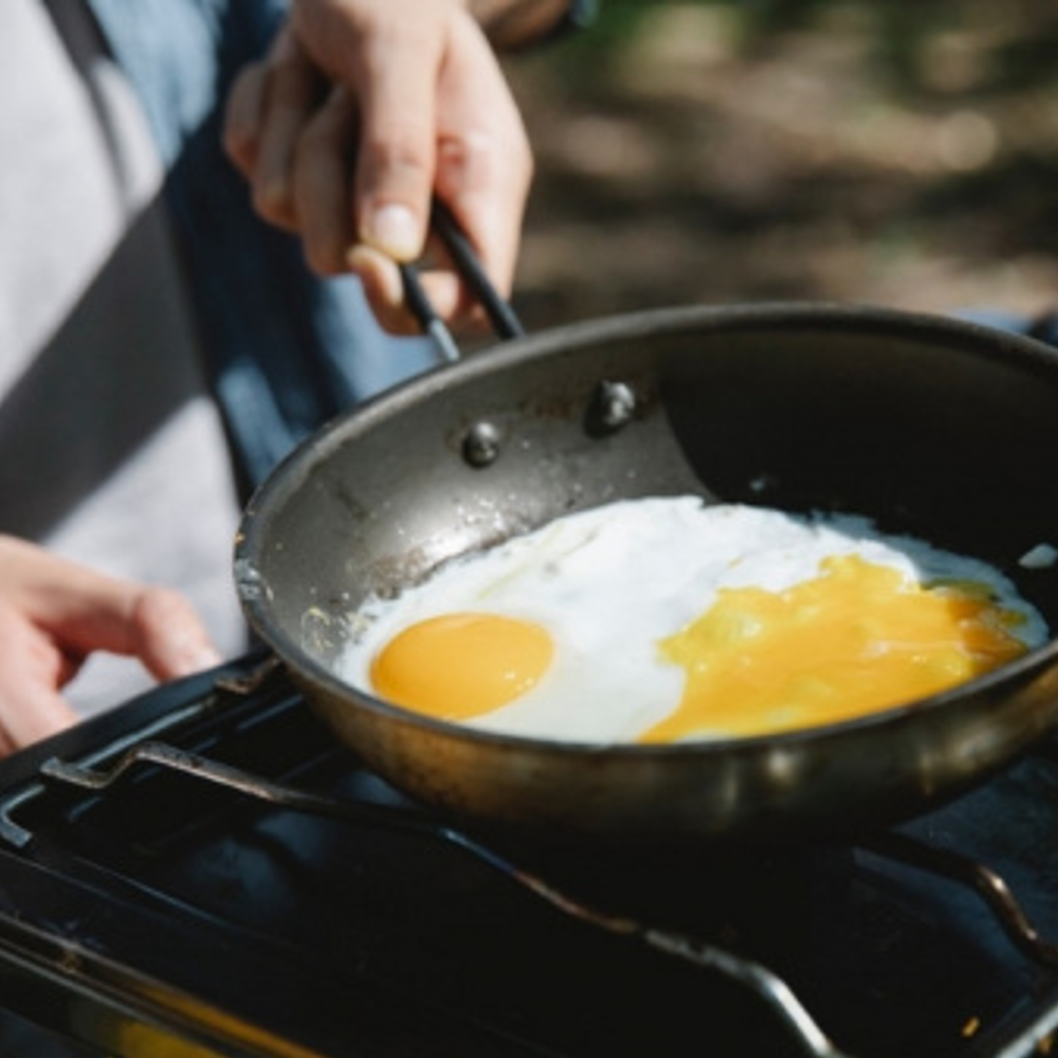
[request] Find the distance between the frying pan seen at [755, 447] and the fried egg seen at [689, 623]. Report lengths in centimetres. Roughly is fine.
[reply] About 8 cm apart.
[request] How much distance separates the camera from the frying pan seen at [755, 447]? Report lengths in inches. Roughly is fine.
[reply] Roughly 27 in.
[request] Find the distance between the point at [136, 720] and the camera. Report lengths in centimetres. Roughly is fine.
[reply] The point at [136, 720] sits about 66 cm away.
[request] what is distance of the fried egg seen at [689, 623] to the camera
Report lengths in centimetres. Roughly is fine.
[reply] Approximately 63 cm.
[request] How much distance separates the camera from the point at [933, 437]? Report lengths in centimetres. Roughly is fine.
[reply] It's 66 cm away.
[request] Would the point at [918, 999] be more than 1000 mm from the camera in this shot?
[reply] no
